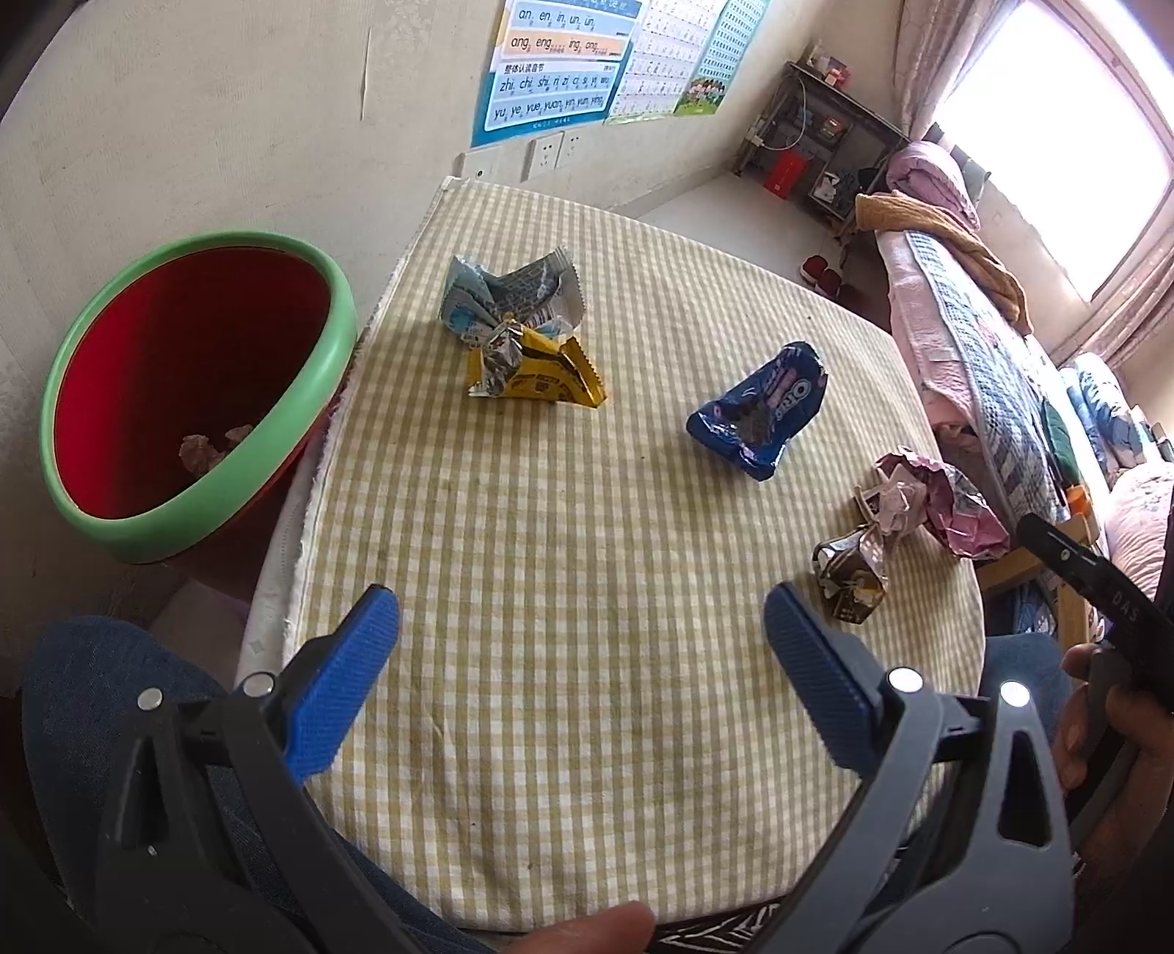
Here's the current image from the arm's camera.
> Hooking the green-rimmed red container at (221, 332) and towing it rightward across the picture would take it which way, away from the centre or toward the centre?
Toward the centre
> If you faced the camera, which of your ears, right or left, would be farther from the green-rimmed red container at (221, 332)?
Left
> If the yellow wrapper at (519, 362) were shoved straight away from the blue wrapper at (752, 422), which way would it slide in the camera's view, right or left?
Left
